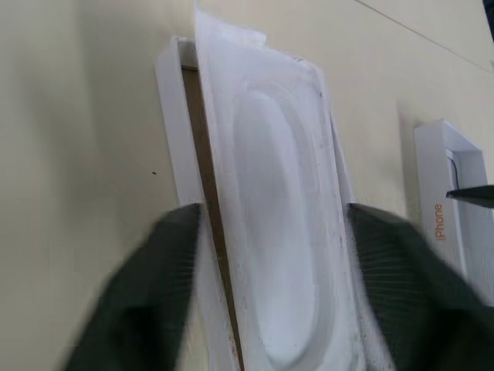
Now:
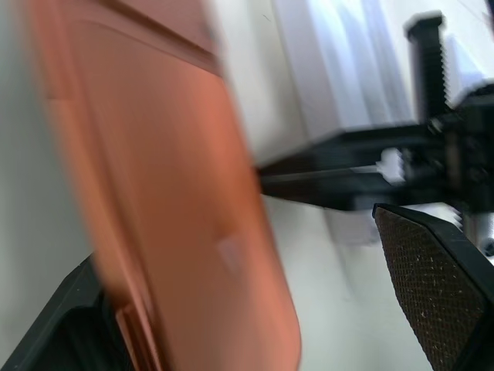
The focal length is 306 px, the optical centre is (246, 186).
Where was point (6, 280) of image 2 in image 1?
out of view
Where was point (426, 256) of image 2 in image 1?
on the gripper
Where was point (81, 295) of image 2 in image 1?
on the gripper
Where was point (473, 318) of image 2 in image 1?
on the gripper
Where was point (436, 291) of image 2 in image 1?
on the gripper
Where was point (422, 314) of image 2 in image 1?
on the gripper
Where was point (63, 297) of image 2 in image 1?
on the gripper
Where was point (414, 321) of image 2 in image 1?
on the gripper
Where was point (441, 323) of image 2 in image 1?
on the gripper
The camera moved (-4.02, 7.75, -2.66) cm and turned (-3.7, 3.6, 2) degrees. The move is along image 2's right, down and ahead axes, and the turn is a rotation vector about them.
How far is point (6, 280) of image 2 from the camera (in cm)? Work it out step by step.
In image 1: out of view, so can't triangulate
Depth ≈ 7.5 cm
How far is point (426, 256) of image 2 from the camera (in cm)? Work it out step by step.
In image 1: it moves with the camera, so can't triangulate
Depth ≈ 7.1 cm
